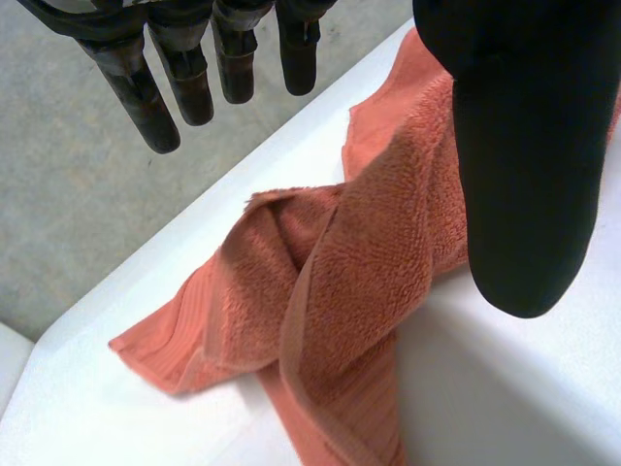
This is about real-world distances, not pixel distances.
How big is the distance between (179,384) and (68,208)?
48.1 cm

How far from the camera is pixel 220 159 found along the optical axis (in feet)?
2.327

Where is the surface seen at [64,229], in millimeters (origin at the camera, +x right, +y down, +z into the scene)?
(-418, -11, 640)

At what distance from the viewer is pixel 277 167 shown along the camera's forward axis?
56.2 centimetres

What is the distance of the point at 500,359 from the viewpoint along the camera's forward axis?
0.189 meters

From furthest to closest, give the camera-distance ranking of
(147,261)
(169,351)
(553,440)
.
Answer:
(147,261), (169,351), (553,440)

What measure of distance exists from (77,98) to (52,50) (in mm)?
70

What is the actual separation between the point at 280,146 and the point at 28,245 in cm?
45.0

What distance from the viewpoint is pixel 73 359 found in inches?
19.07

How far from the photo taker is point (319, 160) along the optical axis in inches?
19.15

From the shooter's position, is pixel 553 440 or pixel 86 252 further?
pixel 86 252

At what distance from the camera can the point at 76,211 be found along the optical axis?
0.639 meters

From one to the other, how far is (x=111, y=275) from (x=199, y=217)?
0.213 metres

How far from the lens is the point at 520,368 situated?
0.181 metres

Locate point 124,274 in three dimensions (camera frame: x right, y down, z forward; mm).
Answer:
(-308, 63, 626)

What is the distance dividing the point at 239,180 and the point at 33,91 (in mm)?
331

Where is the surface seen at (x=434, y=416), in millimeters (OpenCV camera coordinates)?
(61, 89, 187)

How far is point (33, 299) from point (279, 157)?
494 millimetres

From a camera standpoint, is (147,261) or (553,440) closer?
(553,440)

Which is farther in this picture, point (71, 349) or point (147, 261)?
point (147, 261)

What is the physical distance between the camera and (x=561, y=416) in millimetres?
160

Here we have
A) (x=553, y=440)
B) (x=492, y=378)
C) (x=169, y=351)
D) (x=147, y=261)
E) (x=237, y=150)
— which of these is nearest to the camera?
(x=553, y=440)

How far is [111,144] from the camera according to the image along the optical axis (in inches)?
24.87
